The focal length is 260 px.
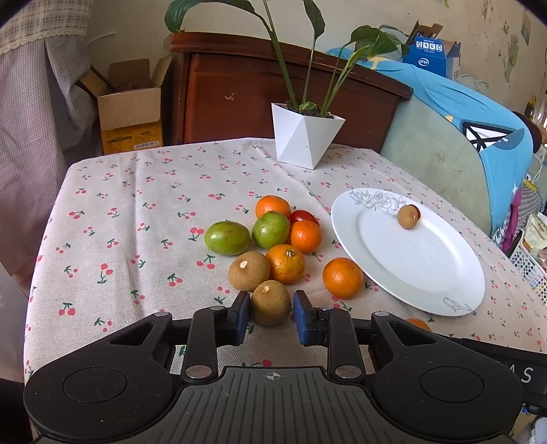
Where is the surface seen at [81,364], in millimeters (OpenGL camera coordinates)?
(-56, -37, -51)

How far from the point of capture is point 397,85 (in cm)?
41.5

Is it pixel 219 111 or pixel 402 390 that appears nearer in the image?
pixel 402 390

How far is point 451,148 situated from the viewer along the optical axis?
40.1cm

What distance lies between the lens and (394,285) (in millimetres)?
195

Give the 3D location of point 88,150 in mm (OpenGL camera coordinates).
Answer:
(-370, 170, -388)

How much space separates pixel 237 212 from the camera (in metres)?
0.252

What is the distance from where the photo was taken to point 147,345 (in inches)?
2.68

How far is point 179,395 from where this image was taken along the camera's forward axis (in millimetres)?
50

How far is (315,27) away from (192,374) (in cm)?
43.2

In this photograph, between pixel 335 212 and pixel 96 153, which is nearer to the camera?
pixel 335 212

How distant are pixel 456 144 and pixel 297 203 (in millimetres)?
377

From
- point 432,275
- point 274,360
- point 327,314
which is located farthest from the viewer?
point 432,275

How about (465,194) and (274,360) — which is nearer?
(274,360)

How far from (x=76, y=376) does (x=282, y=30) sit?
878 millimetres

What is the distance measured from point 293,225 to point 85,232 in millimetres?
189

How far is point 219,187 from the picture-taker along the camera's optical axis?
0.284 metres

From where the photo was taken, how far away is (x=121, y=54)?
470 millimetres

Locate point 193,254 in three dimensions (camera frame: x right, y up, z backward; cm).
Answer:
(-6.4, -1.5, -19.5)

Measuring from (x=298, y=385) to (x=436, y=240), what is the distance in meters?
0.302

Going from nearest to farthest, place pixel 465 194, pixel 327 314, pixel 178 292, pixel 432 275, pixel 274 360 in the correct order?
pixel 327 314 → pixel 274 360 → pixel 178 292 → pixel 432 275 → pixel 465 194

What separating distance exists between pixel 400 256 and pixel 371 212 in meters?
0.072

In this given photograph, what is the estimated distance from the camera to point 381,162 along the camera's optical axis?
0.478m
